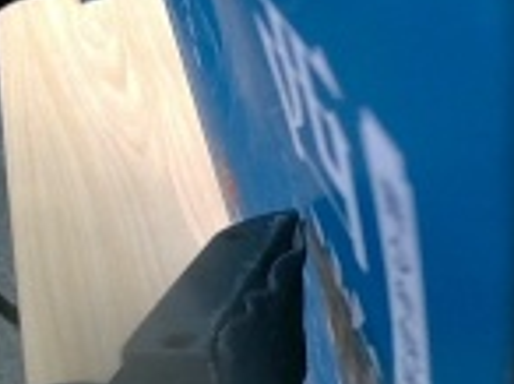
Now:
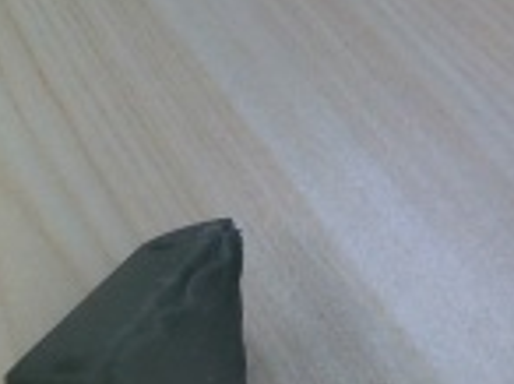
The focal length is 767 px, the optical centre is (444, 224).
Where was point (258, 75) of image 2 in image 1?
out of view
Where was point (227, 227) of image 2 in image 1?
on the gripper
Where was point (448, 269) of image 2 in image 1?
out of view
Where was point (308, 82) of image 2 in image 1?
out of view
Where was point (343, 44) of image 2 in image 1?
out of view
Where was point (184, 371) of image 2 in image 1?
on the gripper
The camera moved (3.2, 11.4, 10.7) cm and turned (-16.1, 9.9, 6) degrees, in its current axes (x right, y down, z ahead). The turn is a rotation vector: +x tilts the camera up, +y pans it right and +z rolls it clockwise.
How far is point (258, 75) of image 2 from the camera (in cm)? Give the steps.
Match in image 1: out of view, so can't triangulate
Depth ≈ 13.4 cm
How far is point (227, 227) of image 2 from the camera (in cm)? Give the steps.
Match in image 1: it moves with the camera, so can't triangulate
Depth ≈ 8.9 cm
